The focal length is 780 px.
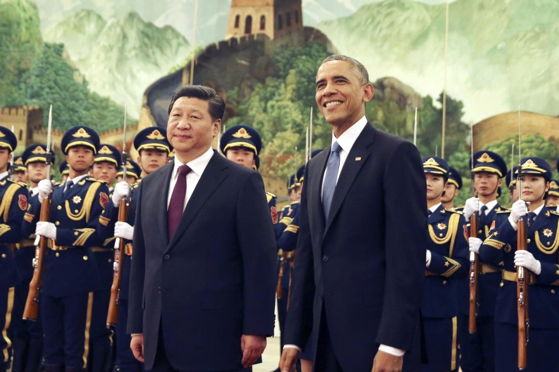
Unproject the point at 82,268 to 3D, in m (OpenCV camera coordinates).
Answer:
(-1.50, 0.63, 5.98)

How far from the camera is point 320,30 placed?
14.8 metres

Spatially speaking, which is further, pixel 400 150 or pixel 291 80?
pixel 291 80

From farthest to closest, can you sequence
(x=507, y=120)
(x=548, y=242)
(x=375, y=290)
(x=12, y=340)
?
(x=507, y=120) > (x=12, y=340) > (x=548, y=242) > (x=375, y=290)

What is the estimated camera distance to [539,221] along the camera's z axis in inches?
209

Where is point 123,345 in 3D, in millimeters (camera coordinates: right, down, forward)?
(-1163, 1191, 5880)

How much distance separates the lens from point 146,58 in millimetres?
15754

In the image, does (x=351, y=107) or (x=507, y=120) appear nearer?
(x=351, y=107)

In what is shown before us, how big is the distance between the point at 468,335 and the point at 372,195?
165 inches

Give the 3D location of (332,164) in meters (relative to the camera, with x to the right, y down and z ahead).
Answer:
(0.20, -0.08, 3.03)

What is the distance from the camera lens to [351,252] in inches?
110

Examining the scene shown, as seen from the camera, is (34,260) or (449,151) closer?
(34,260)

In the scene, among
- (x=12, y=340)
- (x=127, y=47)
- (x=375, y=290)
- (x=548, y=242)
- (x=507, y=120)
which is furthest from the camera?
(x=127, y=47)

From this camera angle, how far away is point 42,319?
5.91m

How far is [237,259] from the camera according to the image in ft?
10.9

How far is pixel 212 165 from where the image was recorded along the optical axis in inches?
134

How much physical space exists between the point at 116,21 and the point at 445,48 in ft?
22.0

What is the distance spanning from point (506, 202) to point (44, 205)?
7950 millimetres

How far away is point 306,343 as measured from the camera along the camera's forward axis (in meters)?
3.05

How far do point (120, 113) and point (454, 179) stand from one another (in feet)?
31.9

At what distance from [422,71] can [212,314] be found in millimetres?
11068

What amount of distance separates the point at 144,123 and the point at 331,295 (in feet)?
42.7

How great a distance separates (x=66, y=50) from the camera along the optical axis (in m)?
15.8
